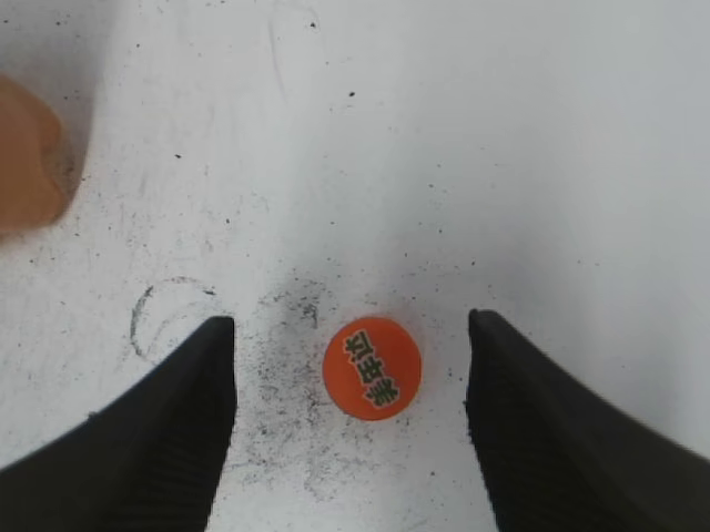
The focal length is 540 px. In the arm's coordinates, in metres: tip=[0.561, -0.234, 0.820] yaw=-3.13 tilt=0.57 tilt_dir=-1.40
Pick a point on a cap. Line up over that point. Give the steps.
Cap: pixel (372, 369)
Where the gripper would land: (362, 350)
Error right in the image ~ 0.003 m
Error up in the image ~ -0.006 m
Image right, in the arm's axes = (cos(yaw), sin(yaw)) = (cos(-3.13), sin(-3.13)) = (-1.000, -0.012)
Image up, in the arm's axes = (-sin(yaw), cos(yaw)) = (0.012, -1.000)
Move = error right * image right + error up * image up = 0.003 * (-1.000, -0.012) + (-0.006) * (0.012, -1.000) = (-0.003, 0.006) m
New position = tip + move = (0.561, -0.234) + (-0.003, 0.006) = (0.558, -0.228) m
Distance to move = sqrt((-0.003)**2 + 0.006**2) = 0.007 m
Lined up already (within 0.02 m)? 0.007 < 0.02, so yes
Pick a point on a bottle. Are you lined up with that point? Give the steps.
Bottle: pixel (28, 166)
Where the gripper would land: (362, 350)
Error right in the image ~ -0.093 m
Error up in the image ~ 0.052 m
Image right, in the arm's axes = (cos(yaw), sin(yaw)) = (cos(-3.13), sin(-3.13)) = (-1.000, -0.012)
Image up, in the arm's axes = (-sin(yaw), cos(yaw)) = (0.012, -1.000)
Move = error right * image right + error up * image up = -0.093 * (-1.000, -0.012) + 0.052 * (0.012, -1.000) = (0.094, -0.051) m
New position = tip + move = (0.561, -0.234) + (0.094, -0.051) = (0.655, -0.285) m
Distance to move = sqrt(0.094**2 + (-0.051)**2) = 0.107 m
Lined up (within 0.02 m)? 0.107 >= 0.02, so no
